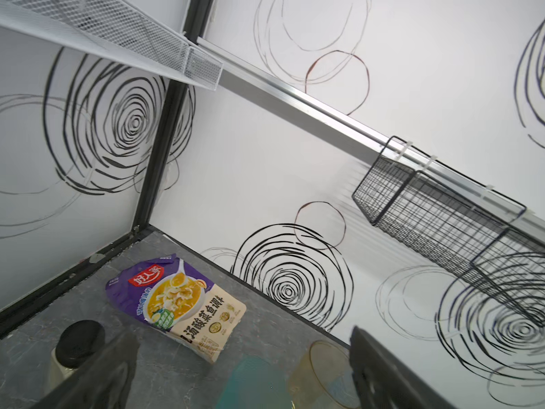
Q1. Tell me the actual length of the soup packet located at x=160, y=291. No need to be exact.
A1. about 23 cm

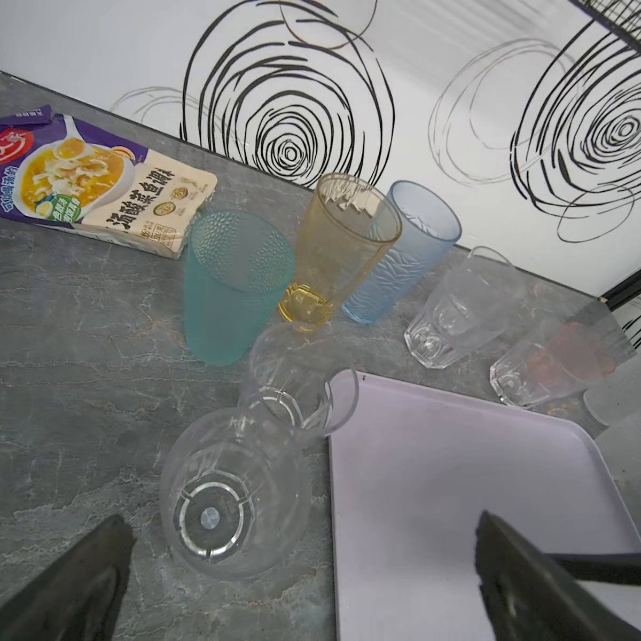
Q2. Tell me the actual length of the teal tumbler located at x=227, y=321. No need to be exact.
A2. about 13 cm

